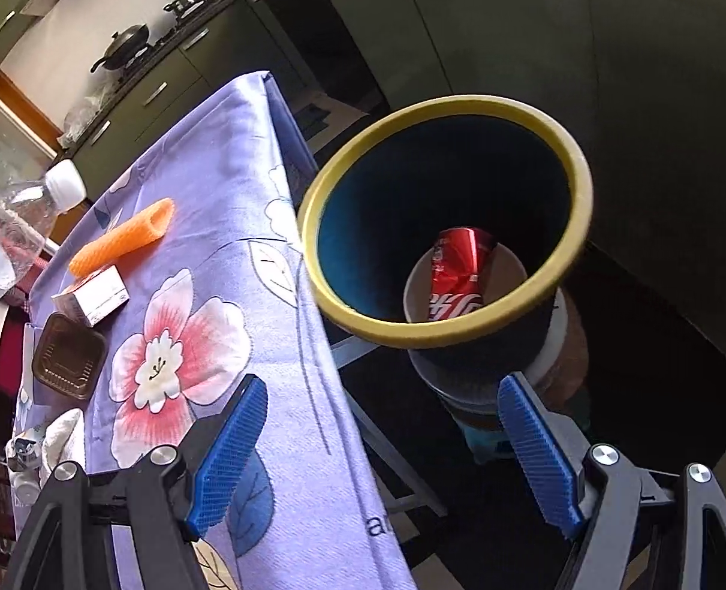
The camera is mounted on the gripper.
Operator: How far are pixel x=320, y=63 and pixel x=109, y=71 from each other? (in centimetres) Number only.
Robot: 131.9
Operator: How far are pixel x=86, y=441 and pixel x=124, y=204 from each other? (in centimetres) Number only.
Robot: 34.6
Operator: How far are pixel x=247, y=23 and pixel x=264, y=347 from each other? (in centimetres) Number only.
Robot: 184.8
Operator: Quick one: depth of pixel x=264, y=347? (in centimetres) Number only.
Robot: 20.7
Operator: Pixel x=124, y=204 — depth? (in centimetres) Number only.
Robot: 44.9
